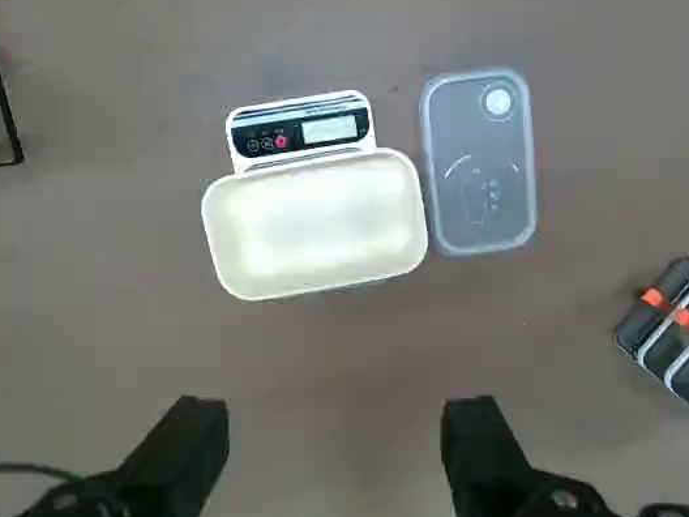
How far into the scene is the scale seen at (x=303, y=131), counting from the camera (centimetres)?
Maybe 51.3 cm.

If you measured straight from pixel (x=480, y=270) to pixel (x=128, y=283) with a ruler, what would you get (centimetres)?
Somewhere around 39.7 cm.

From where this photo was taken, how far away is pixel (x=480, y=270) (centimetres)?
56.5 cm.

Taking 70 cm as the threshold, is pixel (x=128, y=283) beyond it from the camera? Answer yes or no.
No.

